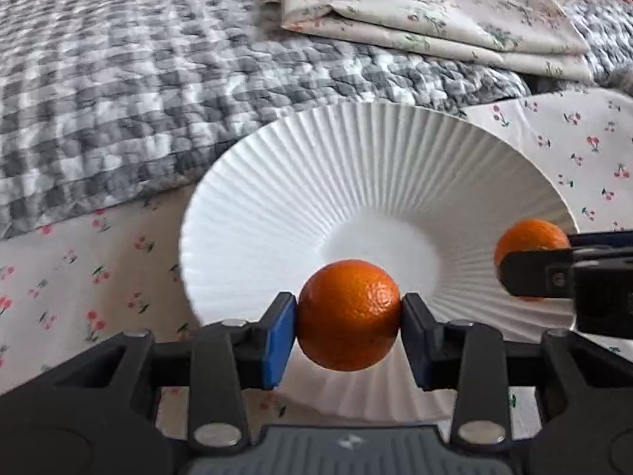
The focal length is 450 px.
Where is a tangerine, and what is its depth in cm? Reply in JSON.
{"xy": [349, 304], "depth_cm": 13.4}
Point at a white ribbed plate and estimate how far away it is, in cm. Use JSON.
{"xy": [410, 190], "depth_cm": 28.8}
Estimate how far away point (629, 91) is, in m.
0.385
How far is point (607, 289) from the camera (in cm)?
10.8
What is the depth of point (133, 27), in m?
0.345
